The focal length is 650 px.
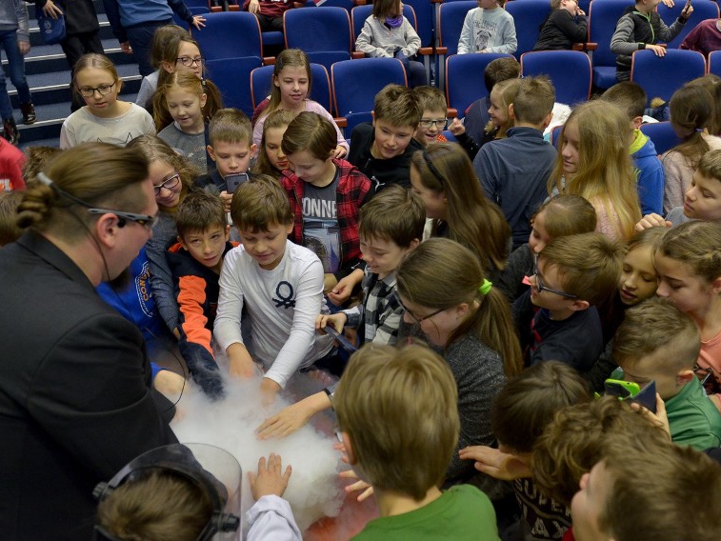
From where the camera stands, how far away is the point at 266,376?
2145mm

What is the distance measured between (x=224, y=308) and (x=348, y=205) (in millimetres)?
804

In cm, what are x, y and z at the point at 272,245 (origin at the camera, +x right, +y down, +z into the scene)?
(-32, -9, 235)

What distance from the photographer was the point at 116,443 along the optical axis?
1.31 meters

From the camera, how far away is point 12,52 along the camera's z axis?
5153 millimetres

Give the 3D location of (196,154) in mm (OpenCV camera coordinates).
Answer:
(-872, -616, 3465)

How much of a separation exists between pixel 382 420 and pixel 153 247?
168 cm

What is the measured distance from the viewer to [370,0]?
6.84 metres

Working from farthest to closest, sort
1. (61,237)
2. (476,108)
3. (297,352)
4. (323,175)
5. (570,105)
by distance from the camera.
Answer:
(570,105)
(476,108)
(323,175)
(297,352)
(61,237)

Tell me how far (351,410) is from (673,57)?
17.7 feet

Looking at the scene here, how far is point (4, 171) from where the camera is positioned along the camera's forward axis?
10.9 feet

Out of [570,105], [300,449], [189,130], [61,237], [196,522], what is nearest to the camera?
[196,522]

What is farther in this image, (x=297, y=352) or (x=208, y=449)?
(x=297, y=352)

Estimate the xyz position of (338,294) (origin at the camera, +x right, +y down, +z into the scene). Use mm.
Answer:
(-91, 101, 2690)

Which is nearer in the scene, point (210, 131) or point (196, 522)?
point (196, 522)

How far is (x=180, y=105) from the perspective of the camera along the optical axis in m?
3.41

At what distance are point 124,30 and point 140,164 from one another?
452 cm

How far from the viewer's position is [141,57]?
527 centimetres

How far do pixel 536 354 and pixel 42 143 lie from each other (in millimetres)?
4930

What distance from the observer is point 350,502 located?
1726 mm

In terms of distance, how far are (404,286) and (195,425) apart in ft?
2.26

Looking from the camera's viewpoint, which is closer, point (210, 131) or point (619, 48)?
point (210, 131)

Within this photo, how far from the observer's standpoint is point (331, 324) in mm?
2424
